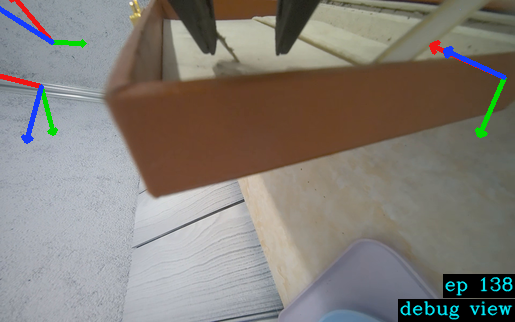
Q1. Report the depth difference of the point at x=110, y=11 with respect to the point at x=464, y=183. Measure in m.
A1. Around 0.40 metres deeper.

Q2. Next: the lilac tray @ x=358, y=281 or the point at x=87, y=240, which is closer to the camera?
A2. The lilac tray @ x=358, y=281 is the nearer one.

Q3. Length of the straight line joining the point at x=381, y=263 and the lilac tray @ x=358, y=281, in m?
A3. 0.04 metres or so.

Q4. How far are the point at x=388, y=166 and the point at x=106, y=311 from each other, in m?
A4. That's roughly 0.43 metres.

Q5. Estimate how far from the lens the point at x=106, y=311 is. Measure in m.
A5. I'd say 0.28 metres.

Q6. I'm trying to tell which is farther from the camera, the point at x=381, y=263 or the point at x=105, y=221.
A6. I think the point at x=105, y=221.

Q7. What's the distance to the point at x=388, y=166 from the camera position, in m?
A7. Roughly 0.18 metres from the viewpoint.

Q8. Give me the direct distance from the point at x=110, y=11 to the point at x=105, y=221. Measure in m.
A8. ~0.56 metres

